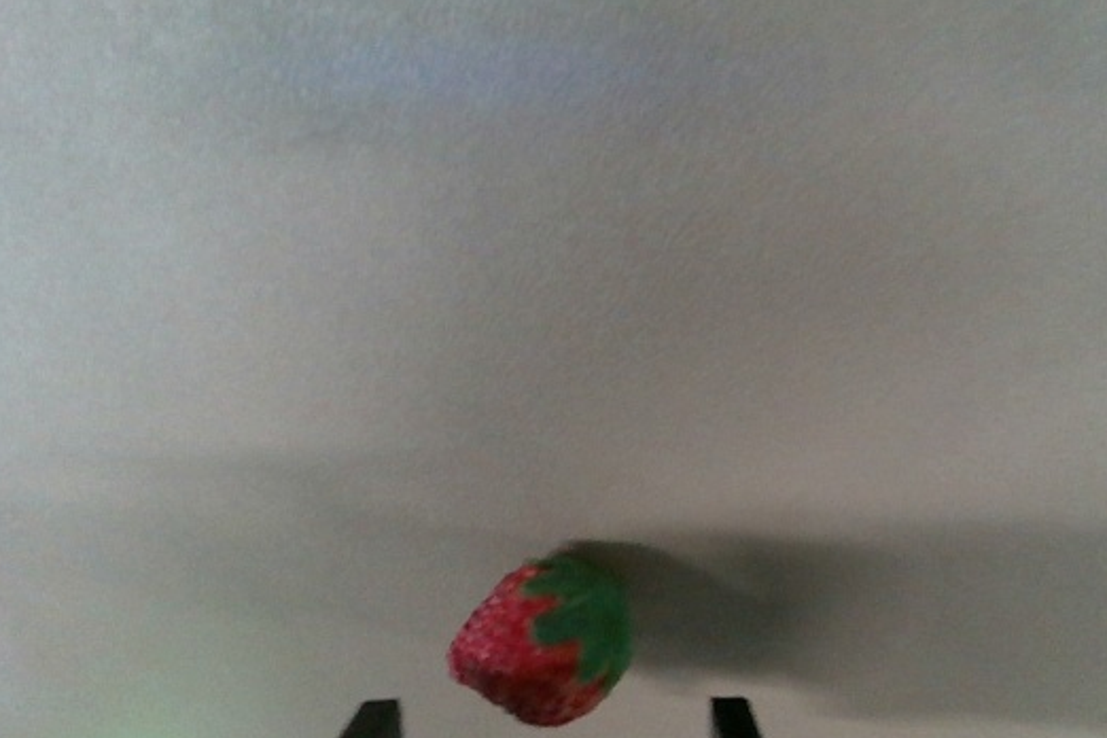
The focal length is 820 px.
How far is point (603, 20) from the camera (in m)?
0.116
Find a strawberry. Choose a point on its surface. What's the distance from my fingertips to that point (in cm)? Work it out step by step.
Where the fingertips would meet: at (555, 734), depth ≈ 16.4 cm
Strawberry: at (546, 645), depth ≈ 15.3 cm
Ahead = object depth − fingertip depth = 15.3 − 16.4 = -1.1 cm
Right of the fingertips ≈ -0.1 cm
Down from the fingertips ≈ -2.1 cm
Total distance = √(ahead² + right² + down²) = √((-1.1)² + (-0.1)² + (-2.1)²) = 2.4 cm
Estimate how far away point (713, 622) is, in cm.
17.0
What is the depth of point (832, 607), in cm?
16.0
